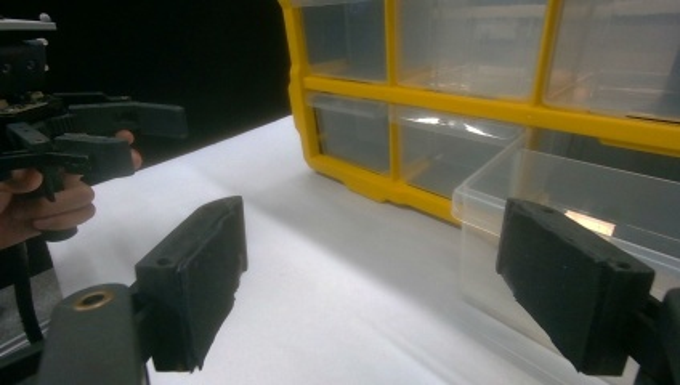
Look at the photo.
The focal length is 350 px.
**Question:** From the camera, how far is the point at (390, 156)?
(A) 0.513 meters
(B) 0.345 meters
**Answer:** (B) 0.345 meters

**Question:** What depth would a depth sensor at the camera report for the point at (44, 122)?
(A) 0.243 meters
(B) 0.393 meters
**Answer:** (A) 0.243 meters

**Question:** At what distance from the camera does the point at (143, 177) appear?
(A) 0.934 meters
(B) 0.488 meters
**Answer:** (B) 0.488 meters

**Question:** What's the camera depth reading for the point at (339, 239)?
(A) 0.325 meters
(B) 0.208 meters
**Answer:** (A) 0.325 meters

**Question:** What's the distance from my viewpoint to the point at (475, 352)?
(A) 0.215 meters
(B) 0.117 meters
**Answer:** (A) 0.215 meters

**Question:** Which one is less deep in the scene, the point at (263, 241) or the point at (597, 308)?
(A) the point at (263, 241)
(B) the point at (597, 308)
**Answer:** (B) the point at (597, 308)

